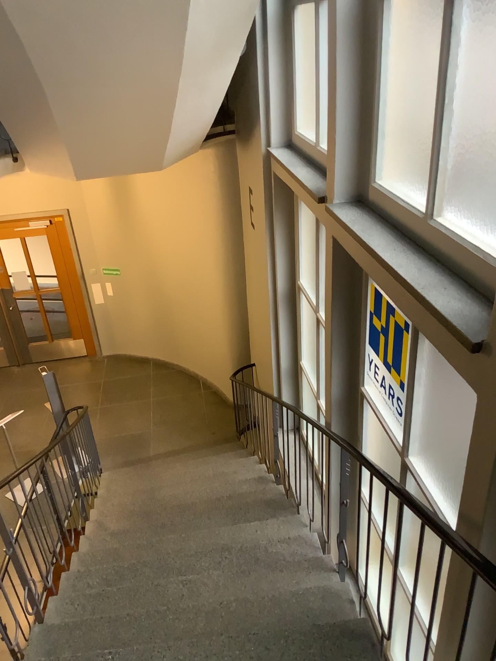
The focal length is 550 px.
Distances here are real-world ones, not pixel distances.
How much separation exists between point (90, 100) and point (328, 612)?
3049 millimetres

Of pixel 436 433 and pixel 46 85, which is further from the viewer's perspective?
pixel 46 85

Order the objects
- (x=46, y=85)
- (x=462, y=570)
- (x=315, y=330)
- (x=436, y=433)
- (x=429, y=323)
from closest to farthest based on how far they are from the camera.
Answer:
1. (x=462, y=570)
2. (x=429, y=323)
3. (x=436, y=433)
4. (x=46, y=85)
5. (x=315, y=330)

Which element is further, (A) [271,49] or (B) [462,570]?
(A) [271,49]

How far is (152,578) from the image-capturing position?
10.5 feet

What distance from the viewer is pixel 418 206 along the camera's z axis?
93.1 inches

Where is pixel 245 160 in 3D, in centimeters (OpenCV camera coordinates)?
(-1, -148, 497)

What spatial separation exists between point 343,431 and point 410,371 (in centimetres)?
112

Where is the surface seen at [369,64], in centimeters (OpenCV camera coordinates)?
(57, -121, 256)

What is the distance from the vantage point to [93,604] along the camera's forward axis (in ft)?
9.75

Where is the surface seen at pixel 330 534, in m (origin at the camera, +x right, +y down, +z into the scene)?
(0.49, 1.24, 3.22)

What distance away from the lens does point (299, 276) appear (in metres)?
4.32

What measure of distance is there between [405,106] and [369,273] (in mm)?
779

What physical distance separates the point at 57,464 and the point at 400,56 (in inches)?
127

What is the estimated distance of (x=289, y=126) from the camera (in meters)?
4.25

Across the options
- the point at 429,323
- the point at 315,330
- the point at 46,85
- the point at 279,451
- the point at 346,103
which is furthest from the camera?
the point at 279,451

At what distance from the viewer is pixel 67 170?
4480mm

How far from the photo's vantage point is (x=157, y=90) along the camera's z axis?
3.21m

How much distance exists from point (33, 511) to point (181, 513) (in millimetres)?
1360

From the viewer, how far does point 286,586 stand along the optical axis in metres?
2.88

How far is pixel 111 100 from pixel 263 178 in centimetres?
184

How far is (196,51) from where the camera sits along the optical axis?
295 cm

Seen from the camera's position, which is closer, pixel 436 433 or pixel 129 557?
pixel 436 433
